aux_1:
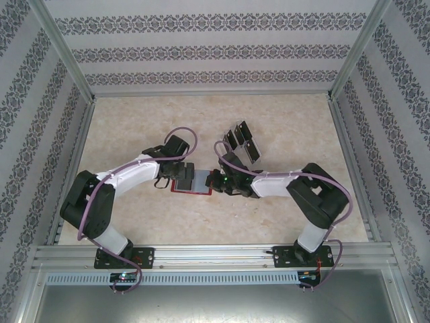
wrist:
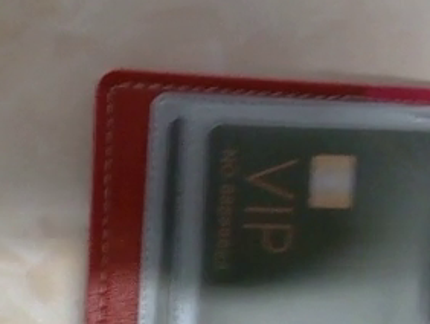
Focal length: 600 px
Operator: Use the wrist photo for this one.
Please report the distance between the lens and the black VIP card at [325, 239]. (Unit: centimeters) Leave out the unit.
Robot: 13.9
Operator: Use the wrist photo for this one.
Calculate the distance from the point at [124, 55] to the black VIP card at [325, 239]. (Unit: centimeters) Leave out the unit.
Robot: 6.1
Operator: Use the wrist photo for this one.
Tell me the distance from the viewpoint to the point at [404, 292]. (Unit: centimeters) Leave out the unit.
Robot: 14.4
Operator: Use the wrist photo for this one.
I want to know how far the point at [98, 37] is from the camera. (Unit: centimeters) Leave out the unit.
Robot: 12.8
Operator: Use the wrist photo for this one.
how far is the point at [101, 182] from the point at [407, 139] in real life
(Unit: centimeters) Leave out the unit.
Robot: 6.9
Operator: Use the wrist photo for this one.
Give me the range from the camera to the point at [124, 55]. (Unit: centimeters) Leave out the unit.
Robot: 12.9
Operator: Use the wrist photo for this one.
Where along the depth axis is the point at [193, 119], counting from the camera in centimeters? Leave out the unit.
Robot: 13.2
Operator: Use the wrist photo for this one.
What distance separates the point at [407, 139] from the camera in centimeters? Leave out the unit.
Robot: 13.7
